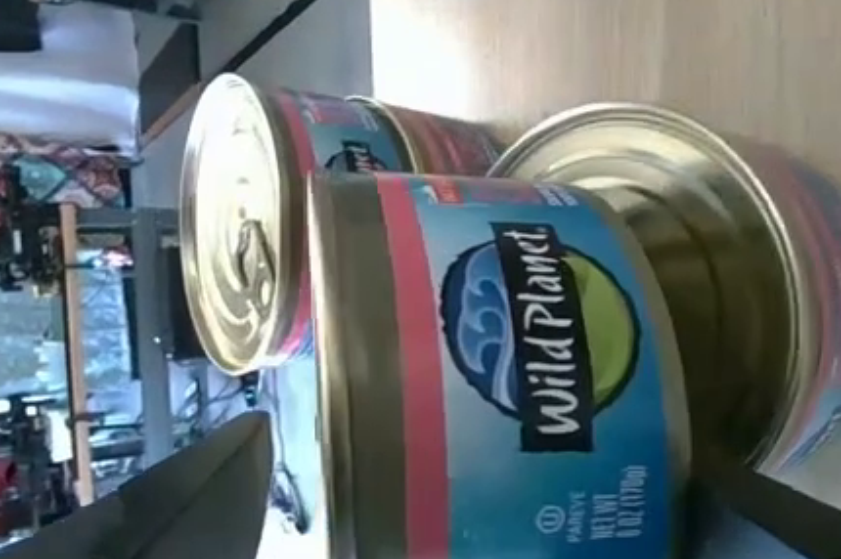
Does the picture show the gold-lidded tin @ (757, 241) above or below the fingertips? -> above
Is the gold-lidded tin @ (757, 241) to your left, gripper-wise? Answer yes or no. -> no
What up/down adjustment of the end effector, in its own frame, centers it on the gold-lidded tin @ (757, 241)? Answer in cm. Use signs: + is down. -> -3.4
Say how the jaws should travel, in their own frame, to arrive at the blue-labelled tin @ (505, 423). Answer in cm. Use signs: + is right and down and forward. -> 0.5, -1.8, -2.6
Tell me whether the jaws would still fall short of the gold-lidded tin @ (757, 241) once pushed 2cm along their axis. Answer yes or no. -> no
